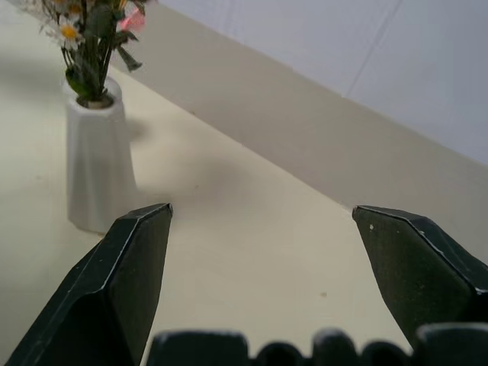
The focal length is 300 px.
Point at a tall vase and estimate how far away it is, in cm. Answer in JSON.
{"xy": [102, 190], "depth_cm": 28.2}
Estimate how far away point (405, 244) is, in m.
0.075
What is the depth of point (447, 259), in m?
0.063
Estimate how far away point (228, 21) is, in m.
0.847
